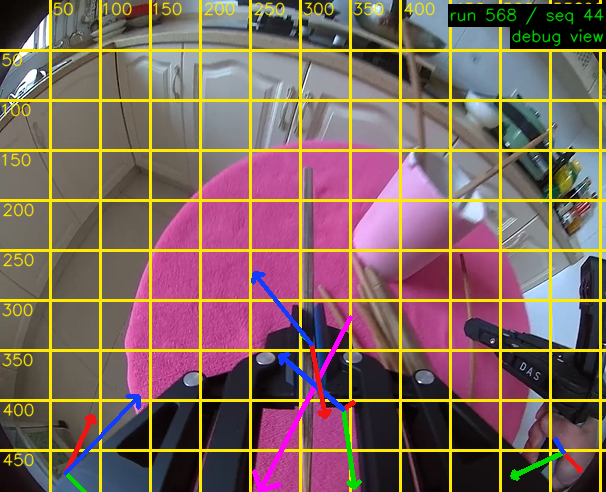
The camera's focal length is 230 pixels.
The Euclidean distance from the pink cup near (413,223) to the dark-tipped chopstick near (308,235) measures 82 millimetres.
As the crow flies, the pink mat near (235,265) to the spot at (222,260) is 12 millimetres.
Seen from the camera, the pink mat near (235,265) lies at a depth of 187 millimetres.
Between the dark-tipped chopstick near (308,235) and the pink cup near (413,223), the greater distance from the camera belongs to the pink cup.
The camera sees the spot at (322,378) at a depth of 71 millimetres.
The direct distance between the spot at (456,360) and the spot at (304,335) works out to 201 millimetres.
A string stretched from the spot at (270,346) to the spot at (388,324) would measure 137 millimetres.
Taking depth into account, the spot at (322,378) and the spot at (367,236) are 158 millimetres apart.
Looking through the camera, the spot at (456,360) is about 195 millimetres away.
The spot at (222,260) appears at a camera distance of 186 millimetres.
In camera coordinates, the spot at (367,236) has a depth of 208 millimetres.
